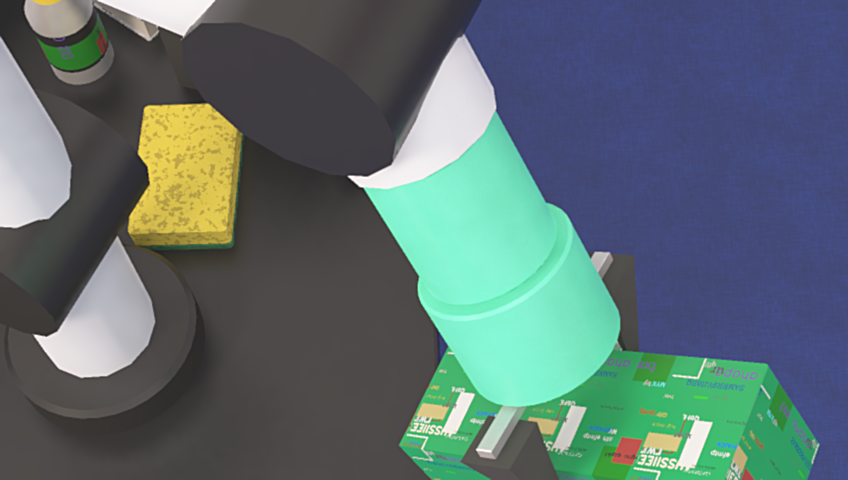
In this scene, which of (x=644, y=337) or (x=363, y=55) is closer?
(x=363, y=55)

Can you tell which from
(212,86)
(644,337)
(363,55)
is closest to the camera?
(363,55)

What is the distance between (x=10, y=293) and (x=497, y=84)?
1177 millimetres

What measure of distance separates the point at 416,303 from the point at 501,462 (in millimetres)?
333

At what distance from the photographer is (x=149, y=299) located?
1.041 metres

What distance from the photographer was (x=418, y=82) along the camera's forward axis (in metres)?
0.634

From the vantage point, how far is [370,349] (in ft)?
3.456

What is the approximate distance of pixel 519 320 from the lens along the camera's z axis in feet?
2.359

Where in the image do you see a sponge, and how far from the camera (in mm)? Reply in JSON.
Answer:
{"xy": [188, 179], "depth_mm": 1102}

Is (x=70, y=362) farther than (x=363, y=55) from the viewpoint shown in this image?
Yes

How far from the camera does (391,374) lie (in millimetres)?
1043

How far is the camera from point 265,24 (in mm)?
603

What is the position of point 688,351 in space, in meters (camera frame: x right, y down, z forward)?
(0.297, 0.125, 1.782)

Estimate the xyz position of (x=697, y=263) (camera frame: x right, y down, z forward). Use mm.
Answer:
(317, 27, 1836)

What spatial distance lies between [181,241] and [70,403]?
5.64 inches

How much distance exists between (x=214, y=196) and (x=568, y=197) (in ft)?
2.833

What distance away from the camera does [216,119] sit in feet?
3.692

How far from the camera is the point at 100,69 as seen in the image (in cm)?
118.2
